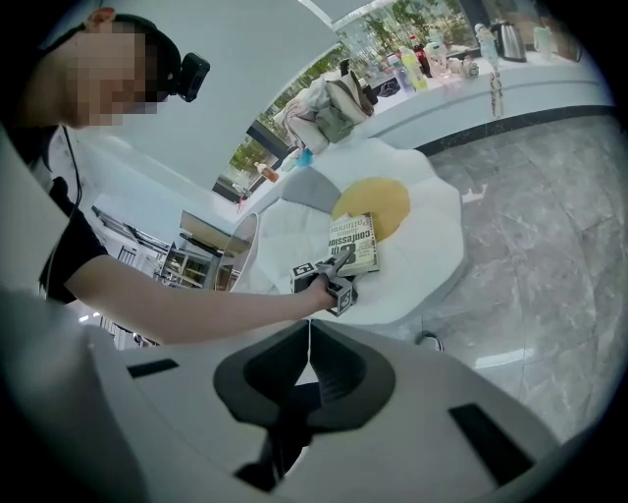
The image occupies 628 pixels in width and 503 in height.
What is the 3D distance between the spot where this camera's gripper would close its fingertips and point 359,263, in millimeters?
351

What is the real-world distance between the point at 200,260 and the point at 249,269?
2.480 metres

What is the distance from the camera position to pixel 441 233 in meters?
0.345

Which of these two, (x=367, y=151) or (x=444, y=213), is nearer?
(x=444, y=213)

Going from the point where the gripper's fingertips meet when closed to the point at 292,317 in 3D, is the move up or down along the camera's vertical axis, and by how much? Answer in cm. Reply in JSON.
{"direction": "down", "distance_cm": 7.4}

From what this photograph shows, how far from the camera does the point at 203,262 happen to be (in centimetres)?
251.3

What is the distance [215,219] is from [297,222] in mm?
1393

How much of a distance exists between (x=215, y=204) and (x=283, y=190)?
1.151 meters

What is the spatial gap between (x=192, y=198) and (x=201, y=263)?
178.8 cm

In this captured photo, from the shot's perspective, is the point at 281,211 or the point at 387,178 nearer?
the point at 387,178

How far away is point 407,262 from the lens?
37.7 centimetres

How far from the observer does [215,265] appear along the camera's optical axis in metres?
2.281

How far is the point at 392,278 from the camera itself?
0.381 meters

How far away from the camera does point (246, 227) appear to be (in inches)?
41.59

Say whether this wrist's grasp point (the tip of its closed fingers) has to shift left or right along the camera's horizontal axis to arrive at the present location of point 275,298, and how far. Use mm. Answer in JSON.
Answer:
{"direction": "left", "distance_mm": 59}

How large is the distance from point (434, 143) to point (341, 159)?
56.1 centimetres

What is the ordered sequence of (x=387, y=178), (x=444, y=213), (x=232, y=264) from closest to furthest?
(x=444, y=213) → (x=387, y=178) → (x=232, y=264)

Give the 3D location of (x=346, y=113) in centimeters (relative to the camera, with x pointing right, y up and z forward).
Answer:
(16.8, 64.4, 55.0)

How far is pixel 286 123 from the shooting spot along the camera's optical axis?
704mm

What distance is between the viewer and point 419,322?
471mm

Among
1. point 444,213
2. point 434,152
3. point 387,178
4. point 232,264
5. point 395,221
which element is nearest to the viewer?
point 444,213

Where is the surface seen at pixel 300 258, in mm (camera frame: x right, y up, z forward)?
(-44, -42, 607)

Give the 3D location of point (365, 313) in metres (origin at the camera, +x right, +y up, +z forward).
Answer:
(0.149, -0.180, 0.376)

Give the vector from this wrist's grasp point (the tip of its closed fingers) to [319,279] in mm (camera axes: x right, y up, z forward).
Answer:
(26, -20, 242)

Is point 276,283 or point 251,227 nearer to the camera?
point 276,283

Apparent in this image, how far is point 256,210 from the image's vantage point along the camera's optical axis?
4.474ft

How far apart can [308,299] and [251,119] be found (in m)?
1.142
